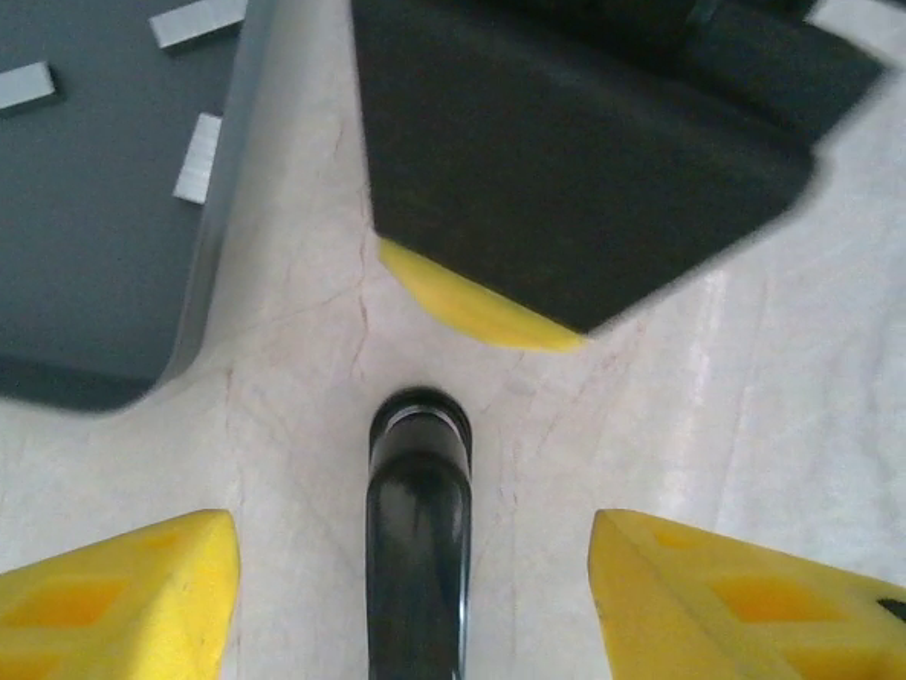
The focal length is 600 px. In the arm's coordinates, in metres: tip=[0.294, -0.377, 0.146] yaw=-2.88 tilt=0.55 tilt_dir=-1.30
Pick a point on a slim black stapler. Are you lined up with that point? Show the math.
Slim black stapler: at (417, 535)
Going straight down, the gripper lands at: (414, 473)
Gap right in the image ≈ 0.001 m
Gap up in the image ≈ -0.016 m
Image right, in the arm's axes = (cos(yaw), sin(yaw)) = (cos(-2.88), sin(-2.88)) = (-0.966, -0.259)
Image up, in the arm's axes = (-sin(yaw), cos(yaw)) = (0.259, -0.966)
Move = gap right * image right + gap up * image up = 0.001 * (-0.966, -0.259) + (-0.016) * (0.259, -0.966) = (-0.005, 0.015) m
Target = tip + move = (0.294, -0.377) + (-0.005, 0.015) = (0.289, -0.362) m
Distance to move = sqrt((-0.005)^2 + 0.015^2) = 0.016 m
Lined up (within 0.02 m)? 0.016 < 0.02, so yes
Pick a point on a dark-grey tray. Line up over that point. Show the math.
Dark-grey tray: at (66, 268)
Going straight down, the gripper lands at: (414, 473)
Gap right in the image ≈ -0.127 m
Gap up in the image ≈ 0.065 m
Image right, in the arm's axes = (cos(yaw), sin(yaw)) = (cos(-2.88), sin(-2.88)) = (-0.966, -0.259)
Image up, in the arm's axes = (-sin(yaw), cos(yaw)) = (0.259, -0.966)
Move = gap right * image right + gap up * image up = -0.127 * (-0.966, -0.259) + 0.065 * (0.259, -0.966) = (0.140, -0.030) m
Target = tip + move = (0.294, -0.377) + (0.140, -0.030) = (0.434, -0.407) m
Distance to move = sqrt(0.140^2 + (-0.030)^2) = 0.143 m
Lined up to begin with (within 0.02 m)? 0.143 >= 0.02, so no
